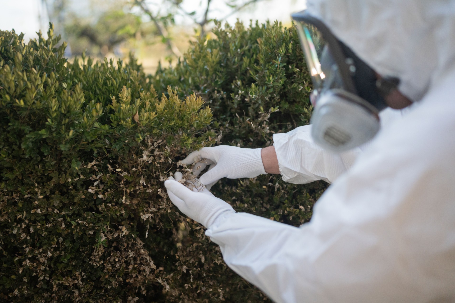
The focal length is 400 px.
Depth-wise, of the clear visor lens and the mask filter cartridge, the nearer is the mask filter cartridge.
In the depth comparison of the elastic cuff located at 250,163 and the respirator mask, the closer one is the respirator mask.
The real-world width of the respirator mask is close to 13.2 cm.
